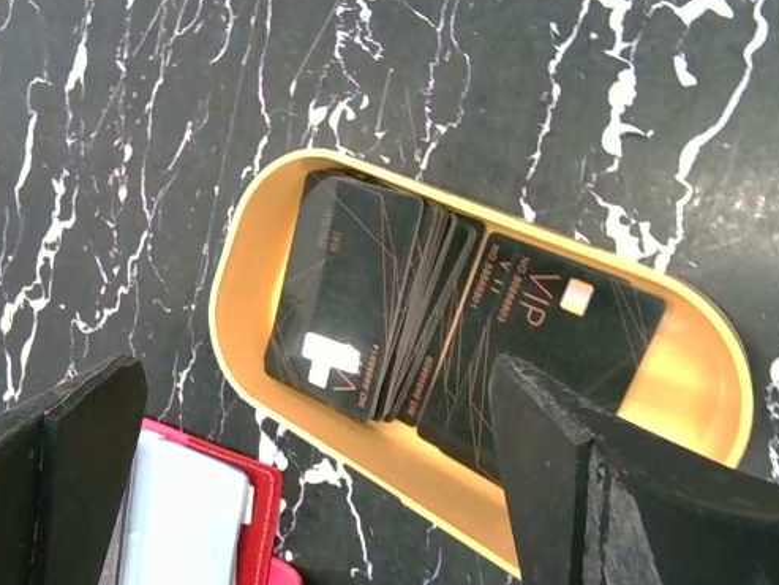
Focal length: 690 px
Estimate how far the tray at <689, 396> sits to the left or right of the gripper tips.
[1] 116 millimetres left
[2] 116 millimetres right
2
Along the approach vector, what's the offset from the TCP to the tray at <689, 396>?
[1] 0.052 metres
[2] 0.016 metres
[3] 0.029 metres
3
